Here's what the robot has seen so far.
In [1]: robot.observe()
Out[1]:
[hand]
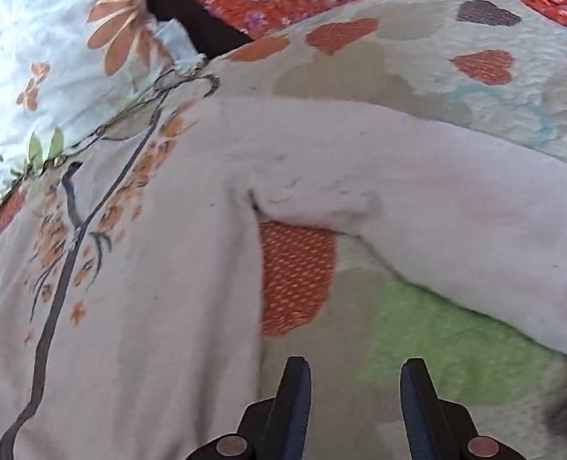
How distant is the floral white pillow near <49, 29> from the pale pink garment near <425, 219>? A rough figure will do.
Around 57 cm.
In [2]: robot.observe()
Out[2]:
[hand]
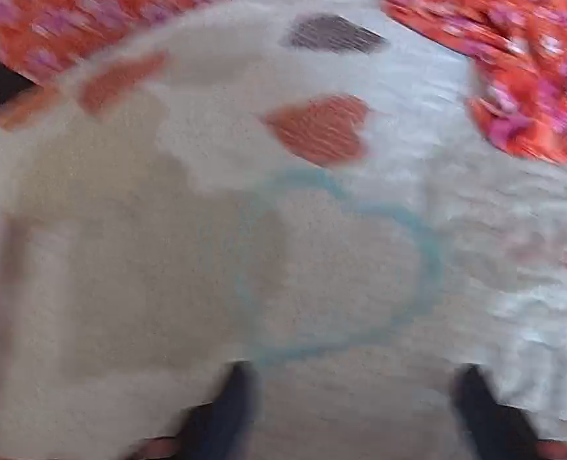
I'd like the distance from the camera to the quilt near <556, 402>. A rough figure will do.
Around 10 cm.
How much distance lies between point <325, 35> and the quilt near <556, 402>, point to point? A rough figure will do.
Around 28 cm.
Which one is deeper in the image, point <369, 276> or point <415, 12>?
Point <415, 12>.
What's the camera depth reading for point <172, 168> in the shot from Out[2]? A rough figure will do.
Around 21 cm.
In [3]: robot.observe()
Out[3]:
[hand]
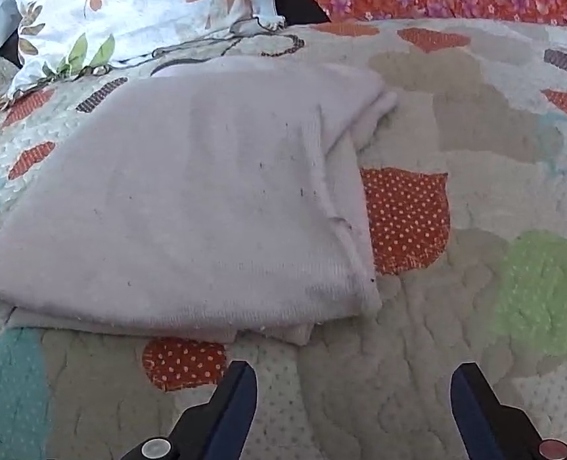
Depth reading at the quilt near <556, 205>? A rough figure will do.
Around 21 cm.
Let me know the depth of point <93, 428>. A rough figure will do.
Around 14 cm.
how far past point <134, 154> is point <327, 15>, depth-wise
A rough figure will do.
Around 33 cm.
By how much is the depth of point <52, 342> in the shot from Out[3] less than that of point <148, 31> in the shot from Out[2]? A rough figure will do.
19 cm.
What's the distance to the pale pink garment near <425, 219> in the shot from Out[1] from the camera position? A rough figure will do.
Around 23 cm.
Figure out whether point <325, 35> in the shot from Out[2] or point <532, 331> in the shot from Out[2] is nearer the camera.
Point <532, 331> in the shot from Out[2].
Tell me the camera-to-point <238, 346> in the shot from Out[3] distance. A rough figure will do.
Around 17 cm.
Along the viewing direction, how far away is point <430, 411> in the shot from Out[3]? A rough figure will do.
Around 13 cm.
